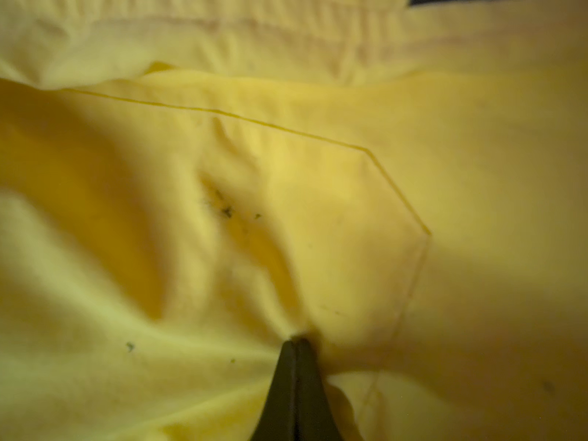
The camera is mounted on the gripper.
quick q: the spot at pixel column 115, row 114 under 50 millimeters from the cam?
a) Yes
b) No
b
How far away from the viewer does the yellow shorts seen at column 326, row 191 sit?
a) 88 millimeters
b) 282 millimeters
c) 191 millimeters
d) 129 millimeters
a
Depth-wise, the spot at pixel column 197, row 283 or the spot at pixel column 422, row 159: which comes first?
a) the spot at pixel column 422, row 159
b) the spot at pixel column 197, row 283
a
